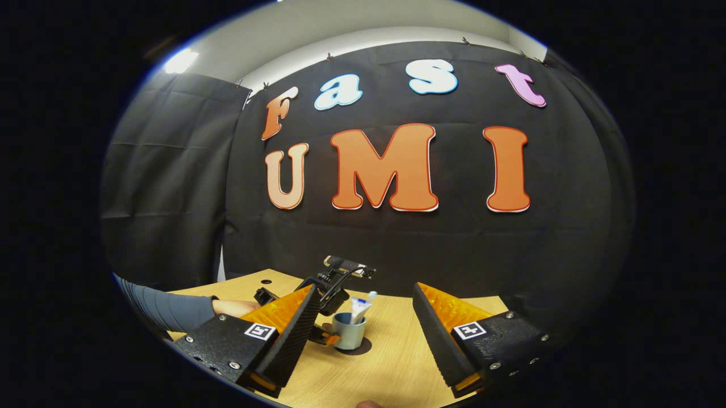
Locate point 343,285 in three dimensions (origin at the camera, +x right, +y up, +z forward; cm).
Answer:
(-8.5, -32.5, 62.3)

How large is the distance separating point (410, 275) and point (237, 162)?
3.117 feet

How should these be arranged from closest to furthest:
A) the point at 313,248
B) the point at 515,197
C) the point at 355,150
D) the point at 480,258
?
the point at 515,197, the point at 480,258, the point at 355,150, the point at 313,248

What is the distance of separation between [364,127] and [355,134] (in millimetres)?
37

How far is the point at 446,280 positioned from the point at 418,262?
11.9cm

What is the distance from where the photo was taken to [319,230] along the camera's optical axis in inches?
24.38

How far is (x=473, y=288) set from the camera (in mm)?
444

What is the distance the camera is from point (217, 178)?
67.2 centimetres

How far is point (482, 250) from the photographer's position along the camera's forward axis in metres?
0.42

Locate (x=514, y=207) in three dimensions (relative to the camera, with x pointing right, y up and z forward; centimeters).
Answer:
(40.4, 0.6, 37.0)

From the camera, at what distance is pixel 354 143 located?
527 millimetres

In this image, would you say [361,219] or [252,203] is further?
[252,203]

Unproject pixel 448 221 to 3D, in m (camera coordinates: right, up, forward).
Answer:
(0.223, -0.035, 0.449)

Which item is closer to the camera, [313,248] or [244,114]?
[313,248]

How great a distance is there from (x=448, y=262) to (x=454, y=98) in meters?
0.56

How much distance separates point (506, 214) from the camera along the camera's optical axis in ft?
1.26

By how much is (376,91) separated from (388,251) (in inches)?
24.11

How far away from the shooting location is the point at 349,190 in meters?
0.55

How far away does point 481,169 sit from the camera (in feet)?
1.31

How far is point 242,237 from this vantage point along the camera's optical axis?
72.5 cm

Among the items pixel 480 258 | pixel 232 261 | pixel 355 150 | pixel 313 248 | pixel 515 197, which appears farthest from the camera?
pixel 232 261

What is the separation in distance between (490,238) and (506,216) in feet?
0.27

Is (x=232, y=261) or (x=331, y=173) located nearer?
(x=331, y=173)
